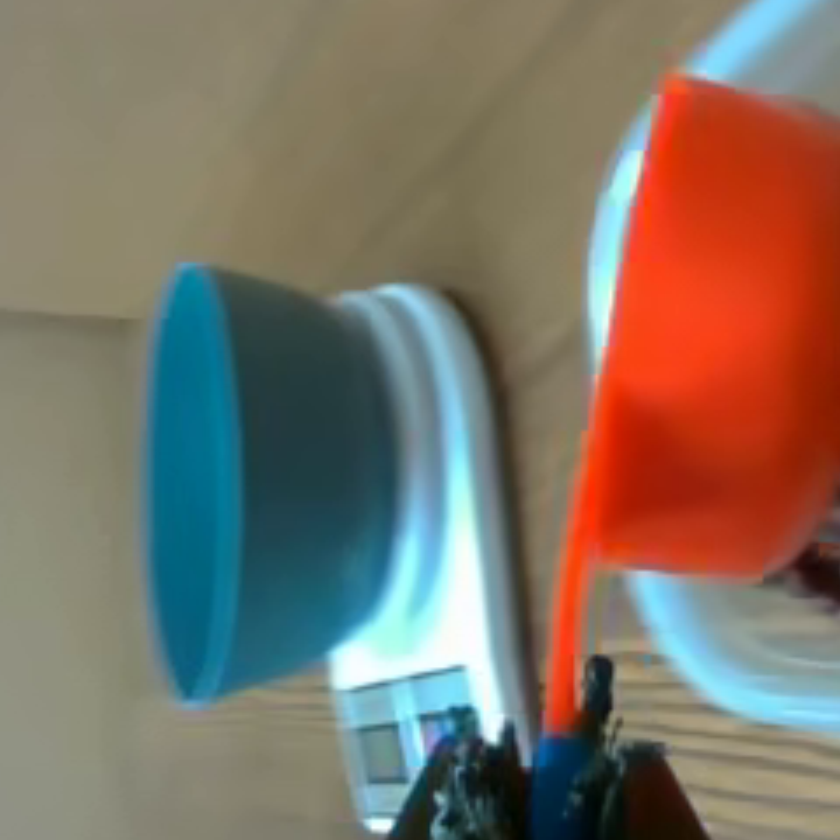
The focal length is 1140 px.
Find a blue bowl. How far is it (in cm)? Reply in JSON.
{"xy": [271, 446], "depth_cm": 36.7}
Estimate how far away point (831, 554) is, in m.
0.212
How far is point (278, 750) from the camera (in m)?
0.663
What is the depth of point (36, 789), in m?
1.071
